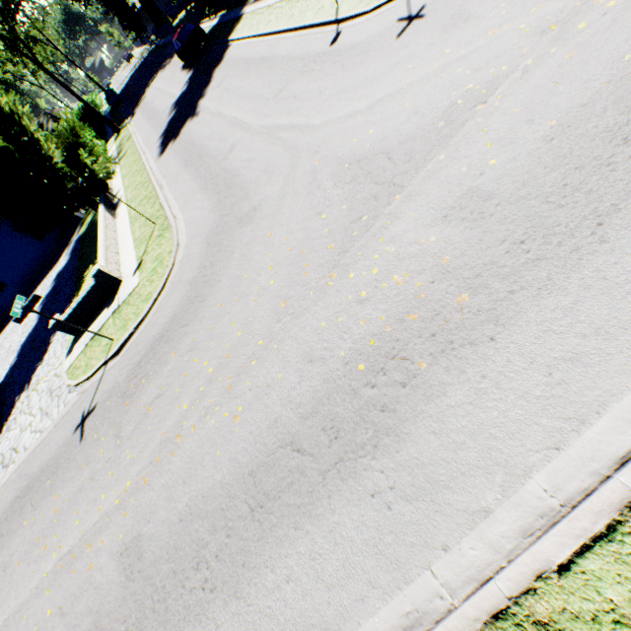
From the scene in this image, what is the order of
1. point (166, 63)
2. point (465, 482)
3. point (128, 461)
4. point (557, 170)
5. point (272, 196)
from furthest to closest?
point (166, 63) > point (272, 196) > point (128, 461) > point (557, 170) > point (465, 482)

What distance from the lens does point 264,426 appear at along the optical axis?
505 centimetres

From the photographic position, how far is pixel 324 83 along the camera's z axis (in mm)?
9195

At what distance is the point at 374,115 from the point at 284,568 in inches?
330

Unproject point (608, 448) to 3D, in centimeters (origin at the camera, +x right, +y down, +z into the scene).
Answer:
(258, 117, 278)

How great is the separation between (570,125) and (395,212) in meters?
2.49

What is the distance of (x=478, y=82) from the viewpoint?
561cm

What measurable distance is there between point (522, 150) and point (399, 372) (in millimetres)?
3642

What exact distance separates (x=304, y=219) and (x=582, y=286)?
4.99 meters

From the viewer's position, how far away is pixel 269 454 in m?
4.78

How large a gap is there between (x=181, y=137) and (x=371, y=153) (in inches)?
548

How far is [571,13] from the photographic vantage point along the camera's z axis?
5070 mm

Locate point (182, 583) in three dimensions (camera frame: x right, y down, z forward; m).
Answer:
(-1.97, 3.97, 4.68)

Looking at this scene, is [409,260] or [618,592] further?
[409,260]

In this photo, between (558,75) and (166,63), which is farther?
(166,63)

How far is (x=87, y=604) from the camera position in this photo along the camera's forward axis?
5.63 metres

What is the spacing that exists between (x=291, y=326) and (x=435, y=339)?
8.36 ft

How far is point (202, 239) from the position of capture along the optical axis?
9.42 meters

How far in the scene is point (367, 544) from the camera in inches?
139

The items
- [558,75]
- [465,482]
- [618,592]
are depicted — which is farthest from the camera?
[558,75]

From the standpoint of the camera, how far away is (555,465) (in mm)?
2922

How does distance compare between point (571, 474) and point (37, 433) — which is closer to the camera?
point (571, 474)

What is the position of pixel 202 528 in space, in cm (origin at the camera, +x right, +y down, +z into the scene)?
(-175, 331, 489)
